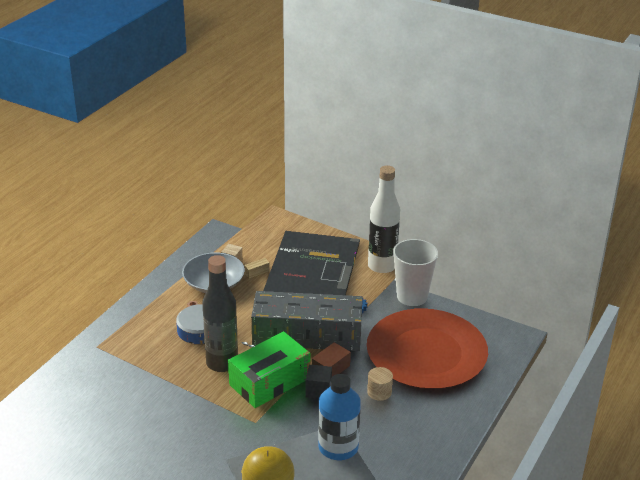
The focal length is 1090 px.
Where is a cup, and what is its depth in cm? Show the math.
Location: (414, 270)
Endpoints: (415, 239), (415, 305)
Size in pixels = 305 - 239 = 66 px
Real size ≈ 13.0 cm
Depth = focal length · real size / size in pixels = 1090 · 13.0 / 66 = 214.7 cm
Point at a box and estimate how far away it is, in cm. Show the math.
Location: (268, 369)
Endpoints: (233, 388), (305, 349)
Size in pixels = √((305 - 233)² + (388 - 349)²) = 82 px
Real size ≈ 14.8 cm
Depth = focal length · real size / size in pixels = 1090 · 14.8 / 82 = 196.7 cm
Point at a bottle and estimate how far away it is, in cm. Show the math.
Location: (339, 419)
Endpoints: (319, 417), (359, 417)
Size in pixels = 359 - 319 = 40 px
Real size ≈ 6.1 cm
Depth = focal length · real size / size in pixels = 1090 · 6.1 / 40 = 166.2 cm
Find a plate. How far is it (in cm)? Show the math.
Location: (427, 348)
Endpoints: (367, 348), (487, 348)
Size in pixels = 487 - 367 = 120 px
Real size ≈ 22.4 cm
Depth = focal length · real size / size in pixels = 1090 · 22.4 / 120 = 203.5 cm
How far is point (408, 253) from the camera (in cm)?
215.7
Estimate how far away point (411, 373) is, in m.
1.977
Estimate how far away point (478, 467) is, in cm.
285.4
